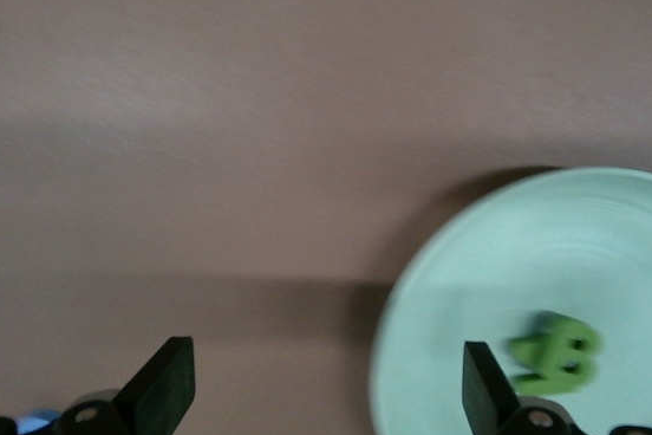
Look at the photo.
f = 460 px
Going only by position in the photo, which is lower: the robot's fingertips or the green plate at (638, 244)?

The robot's fingertips.

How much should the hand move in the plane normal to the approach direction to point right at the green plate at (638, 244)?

14.7 centimetres right; 3.0 centimetres up.

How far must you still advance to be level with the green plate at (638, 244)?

6.1 centimetres.

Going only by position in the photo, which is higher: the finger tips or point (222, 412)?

The finger tips.

